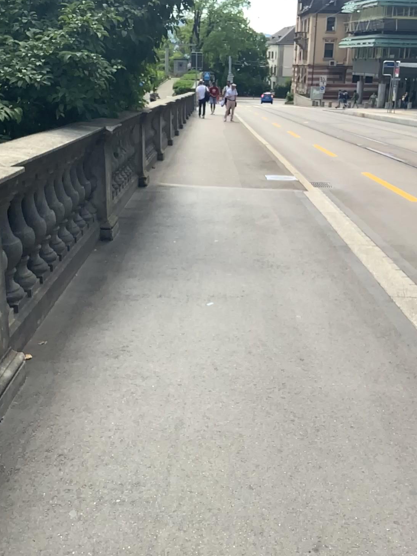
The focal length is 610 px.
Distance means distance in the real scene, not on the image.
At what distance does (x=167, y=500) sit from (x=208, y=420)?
59 cm

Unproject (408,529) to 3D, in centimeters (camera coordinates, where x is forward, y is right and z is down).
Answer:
(216, 69, 87)

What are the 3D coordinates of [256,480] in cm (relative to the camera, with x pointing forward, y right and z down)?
(238, 19, 77)

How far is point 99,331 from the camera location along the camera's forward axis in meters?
3.68

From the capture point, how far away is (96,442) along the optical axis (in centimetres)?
257

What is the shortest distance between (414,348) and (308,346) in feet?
2.13

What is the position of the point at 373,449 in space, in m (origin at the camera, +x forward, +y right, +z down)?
(2.63, 0.70, 0.73)

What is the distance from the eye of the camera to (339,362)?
11.3 ft

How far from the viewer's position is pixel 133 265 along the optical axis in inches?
193

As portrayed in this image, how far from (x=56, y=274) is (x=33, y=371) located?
0.96m

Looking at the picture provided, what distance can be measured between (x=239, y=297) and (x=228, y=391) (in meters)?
1.31

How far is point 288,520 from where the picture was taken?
7.12ft

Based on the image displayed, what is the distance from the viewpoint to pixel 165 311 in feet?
13.2

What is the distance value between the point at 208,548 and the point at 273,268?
9.94 ft

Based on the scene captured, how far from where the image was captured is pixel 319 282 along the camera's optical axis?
4.58 meters

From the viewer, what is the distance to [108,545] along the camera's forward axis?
202cm

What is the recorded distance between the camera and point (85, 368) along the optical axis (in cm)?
321
